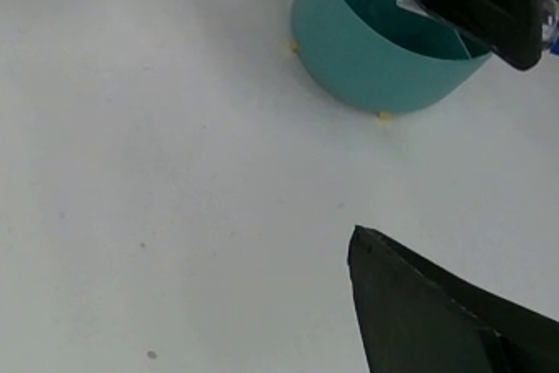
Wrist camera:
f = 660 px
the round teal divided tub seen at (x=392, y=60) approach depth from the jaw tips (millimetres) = 252
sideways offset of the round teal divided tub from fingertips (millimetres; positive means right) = 145
